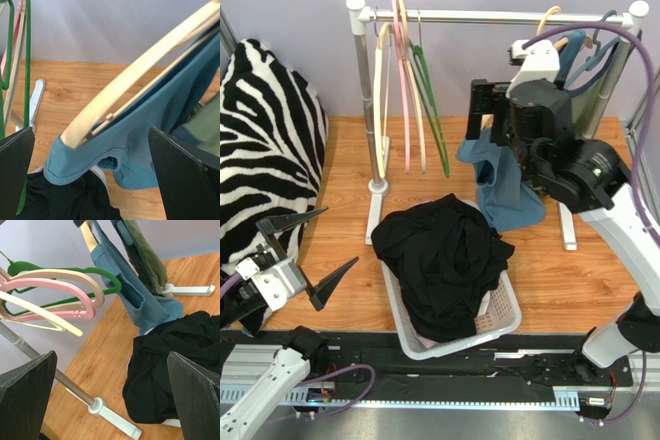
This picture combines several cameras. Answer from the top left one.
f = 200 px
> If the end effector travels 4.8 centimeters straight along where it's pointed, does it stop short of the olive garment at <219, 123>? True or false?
false
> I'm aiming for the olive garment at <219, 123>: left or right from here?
right
